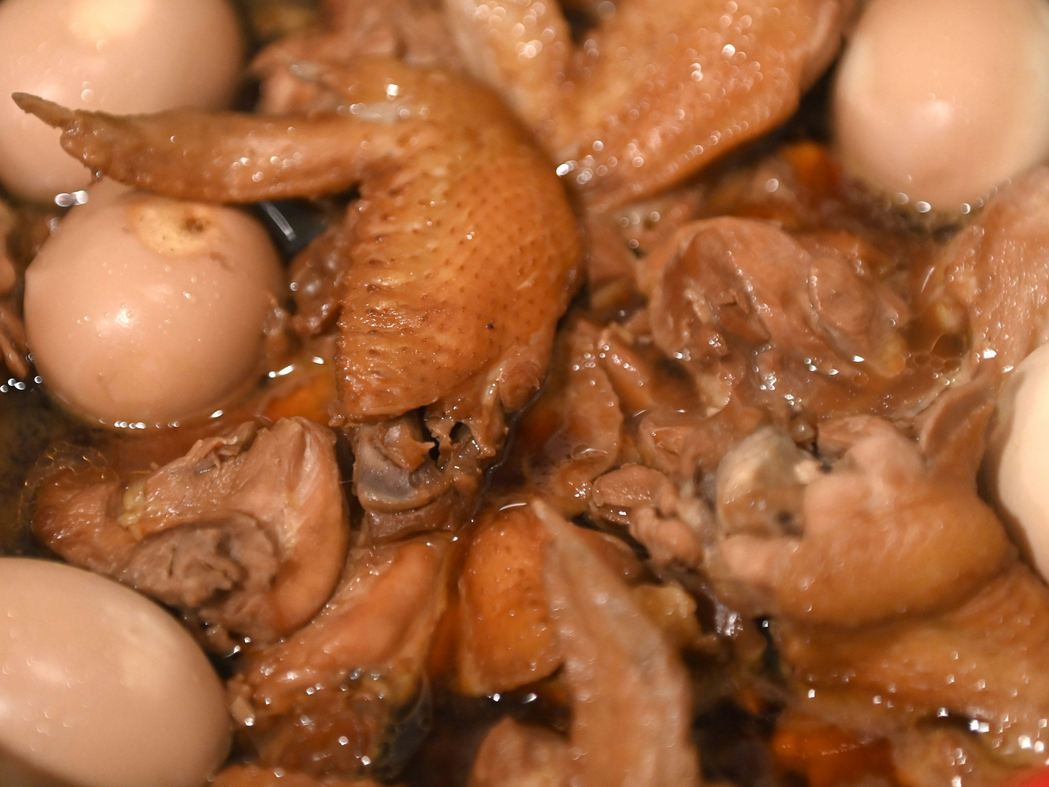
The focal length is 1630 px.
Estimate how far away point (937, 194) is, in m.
0.29
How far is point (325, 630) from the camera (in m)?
0.26
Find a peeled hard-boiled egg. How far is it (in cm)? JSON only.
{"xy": [91, 58], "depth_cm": 29.0}
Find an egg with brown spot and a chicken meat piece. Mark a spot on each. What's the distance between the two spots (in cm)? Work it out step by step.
Egg with brown spot: pixel (148, 306), depth ≈ 26.9 cm
Chicken meat piece: pixel (409, 258), depth ≈ 26.6 cm
Gap in the image plane ≈ 4.4 cm
Depth gap = 26.9 - 26.6 = 0.3 cm
Distance = √(gap in the image plane² + depth gap²) = √(4.4² + 0.3²) = 4.4 cm
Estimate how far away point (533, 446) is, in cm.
27.9
